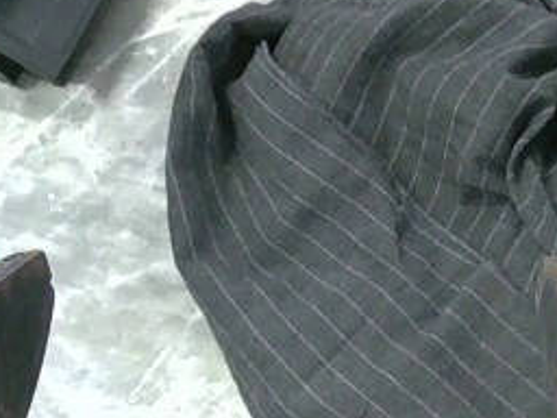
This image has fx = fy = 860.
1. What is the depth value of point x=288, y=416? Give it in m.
It's 0.332 m away.
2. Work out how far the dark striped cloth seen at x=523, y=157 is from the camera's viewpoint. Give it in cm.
32.9 cm or so.
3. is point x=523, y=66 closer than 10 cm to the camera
Nope.
